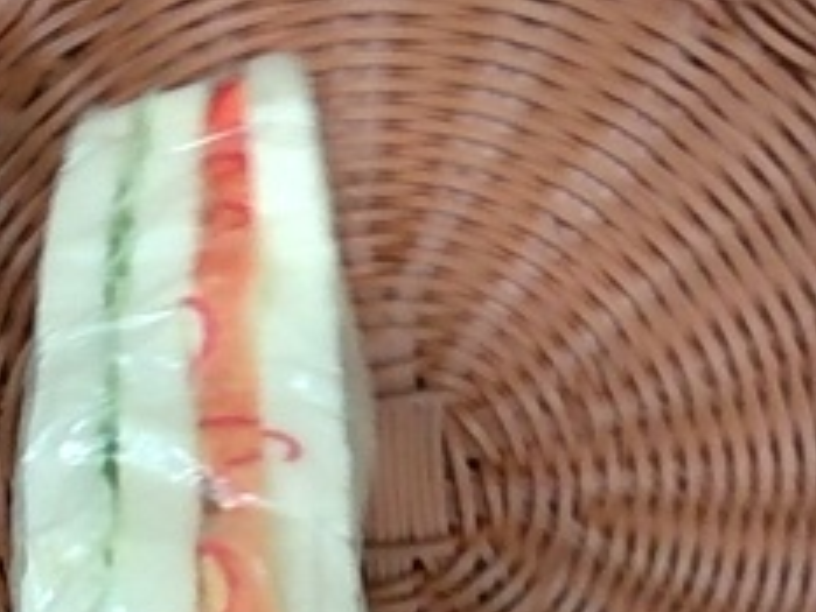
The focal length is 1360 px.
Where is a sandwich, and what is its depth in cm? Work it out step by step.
Location: (190, 501)
Opposite edges: (15, 548), (360, 506)
Apparent size = sqrt((360 - 15)^2 + (548 - 506)^2) = 348 px
Real size: about 5.0 cm
Depth = focal length * real size / apparent size = 1360 * 5.0 / 348 = 19.5 cm
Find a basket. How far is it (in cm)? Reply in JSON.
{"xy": [796, 236], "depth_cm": 26.4}
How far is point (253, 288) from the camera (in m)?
0.218
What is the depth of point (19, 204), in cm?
27.2
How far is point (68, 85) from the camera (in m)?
0.264
